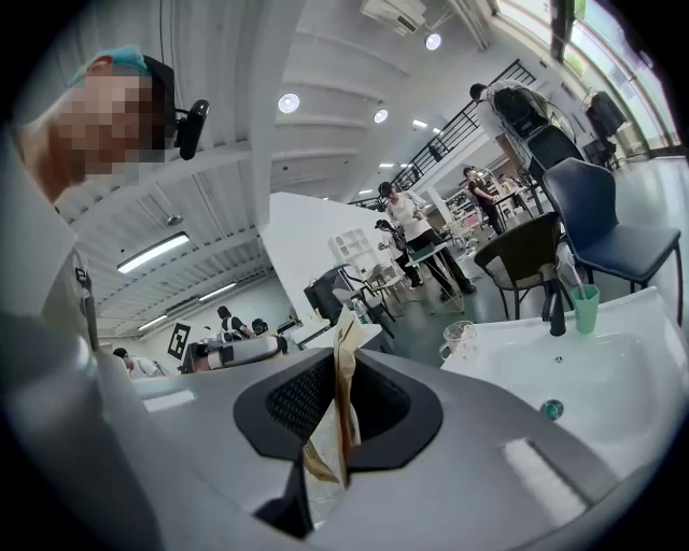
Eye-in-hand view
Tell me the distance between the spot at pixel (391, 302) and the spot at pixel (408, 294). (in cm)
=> 38.8
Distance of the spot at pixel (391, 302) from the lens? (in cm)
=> 280.3
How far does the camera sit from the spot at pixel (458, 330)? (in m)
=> 0.406
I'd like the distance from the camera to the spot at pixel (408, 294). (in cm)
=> 288.8
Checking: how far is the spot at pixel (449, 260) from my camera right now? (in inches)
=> 65.6
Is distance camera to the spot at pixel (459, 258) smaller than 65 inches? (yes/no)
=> No.
